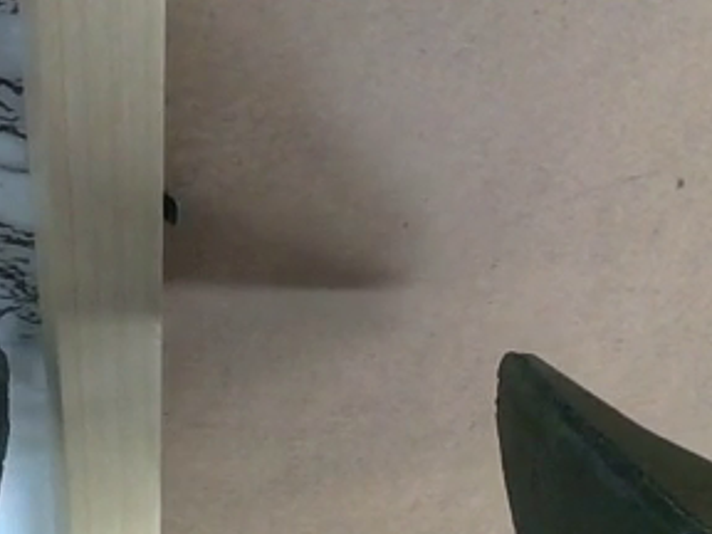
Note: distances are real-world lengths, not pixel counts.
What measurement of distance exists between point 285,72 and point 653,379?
4.73 inches

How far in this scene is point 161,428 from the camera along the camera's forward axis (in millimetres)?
163

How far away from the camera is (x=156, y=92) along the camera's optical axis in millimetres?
125

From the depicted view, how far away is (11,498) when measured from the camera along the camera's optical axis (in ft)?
0.54

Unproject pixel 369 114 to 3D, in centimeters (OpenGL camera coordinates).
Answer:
(0.2, 2.3, -14.9)

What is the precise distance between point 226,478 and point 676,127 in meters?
0.10

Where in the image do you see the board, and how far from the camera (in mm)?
(609,18), 160 mm

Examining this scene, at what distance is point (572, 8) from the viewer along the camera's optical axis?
15.6 cm

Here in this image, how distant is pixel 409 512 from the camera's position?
20.6cm

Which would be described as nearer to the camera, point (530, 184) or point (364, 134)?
point (364, 134)

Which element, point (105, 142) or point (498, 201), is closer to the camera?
point (105, 142)

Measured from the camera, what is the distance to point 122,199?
0.13 m

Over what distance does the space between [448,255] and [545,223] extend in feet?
0.07

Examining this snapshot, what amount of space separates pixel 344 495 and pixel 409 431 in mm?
18

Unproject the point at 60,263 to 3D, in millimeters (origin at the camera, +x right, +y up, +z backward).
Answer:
(-40, 1, -130)

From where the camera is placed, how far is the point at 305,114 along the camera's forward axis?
0.472ft

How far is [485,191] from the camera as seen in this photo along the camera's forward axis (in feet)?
0.55
